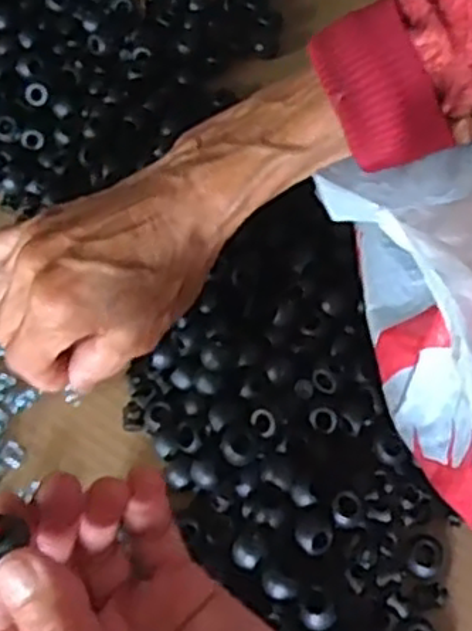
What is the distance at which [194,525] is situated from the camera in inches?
13.91

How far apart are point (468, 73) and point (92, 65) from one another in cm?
23.2

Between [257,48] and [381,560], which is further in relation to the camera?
[257,48]

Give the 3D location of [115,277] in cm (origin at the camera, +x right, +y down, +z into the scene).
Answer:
(-4.7, -1.6, 32.5)

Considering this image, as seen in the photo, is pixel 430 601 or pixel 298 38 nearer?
pixel 430 601

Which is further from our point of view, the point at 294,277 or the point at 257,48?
the point at 257,48

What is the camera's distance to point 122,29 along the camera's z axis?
463mm

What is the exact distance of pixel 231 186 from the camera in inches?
12.74

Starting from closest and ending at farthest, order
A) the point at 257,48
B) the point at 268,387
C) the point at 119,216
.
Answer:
the point at 119,216, the point at 268,387, the point at 257,48

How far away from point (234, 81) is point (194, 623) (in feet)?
0.947

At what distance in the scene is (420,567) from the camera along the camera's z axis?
0.345 meters

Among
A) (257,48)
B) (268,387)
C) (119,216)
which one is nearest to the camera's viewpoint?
(119,216)

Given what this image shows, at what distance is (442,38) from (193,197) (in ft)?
0.380

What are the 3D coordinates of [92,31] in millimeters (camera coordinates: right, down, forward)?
(-84, -166, 459)

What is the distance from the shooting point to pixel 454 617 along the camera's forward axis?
0.344 meters

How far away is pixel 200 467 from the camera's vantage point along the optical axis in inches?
14.03

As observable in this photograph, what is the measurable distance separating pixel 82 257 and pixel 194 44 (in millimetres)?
198

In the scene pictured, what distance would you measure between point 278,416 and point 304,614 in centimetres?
7.4

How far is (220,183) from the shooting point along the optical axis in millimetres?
324

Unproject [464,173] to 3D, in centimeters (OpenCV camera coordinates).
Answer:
(9.5, -5.9, 33.4)

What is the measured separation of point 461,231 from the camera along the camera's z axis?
0.929 ft

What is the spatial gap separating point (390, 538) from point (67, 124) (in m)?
0.257

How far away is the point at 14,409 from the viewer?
0.387 metres
